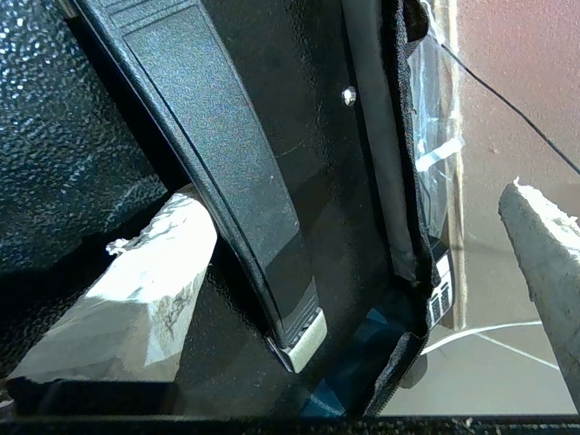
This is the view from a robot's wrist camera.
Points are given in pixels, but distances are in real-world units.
Q1. Between the spot at pixel (90,135) and the spot at pixel (31,238), how far is it? Roughly is fine.
A1. approximately 3 cm

Q2. Depth to the spot at pixel (70,176), please. Roughly is fine.
A2. approximately 10 cm

Q3. Find the depth of the spot at pixel (234,110). Roughly is fine.
A3. approximately 11 cm

Q4. Would the spot at pixel (188,87) be more than 5 cm from the camera in this shot? True or false?
A4. true

